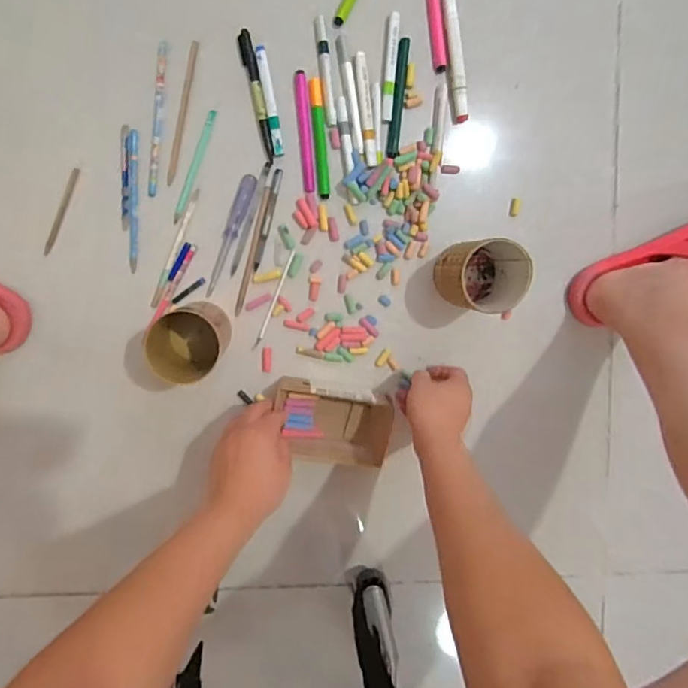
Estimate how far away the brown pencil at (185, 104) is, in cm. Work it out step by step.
Opposite edges: (196, 40), (170, 186)
True size across the view ≈ 17.2 cm
Apparent size = √((196 − 170)² + (186 − 40)²) = 148 px
Focal length ≈ 530 px
Distance = focal length × true size ÷ apparent size = 530 × 17.2 ÷ 148 = 61.6 cm
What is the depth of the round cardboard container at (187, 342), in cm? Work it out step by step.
Opposite edges: (143, 341), (229, 341)
True size across the view ≈ 9.4 cm
Apparent size = 229 − 143 = 86 px
Distance = focal length × true size ÷ apparent size = 530 × 9.4 ÷ 86 = 57.9 cm
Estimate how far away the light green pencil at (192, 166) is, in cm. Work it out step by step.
Opposite edges: (214, 110), (176, 223)
True size across the view ≈ 13.9 cm
Apparent size = √((214 − 176)² + (223 − 110)²) = 119 px
Distance = focal length × true size ÷ apparent size = 530 × 13.9 ÷ 119 = 61.9 cm
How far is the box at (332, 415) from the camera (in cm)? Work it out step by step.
Opposite edges: (268, 393), (394, 424)
True size across the view ≈ 15.5 cm
Apparent size = √((394 − 268)² + (424 − 393)²) = 130 px
Distance = focal length × true size ÷ apparent size = 530 × 15.5 ÷ 130 = 63.2 cm
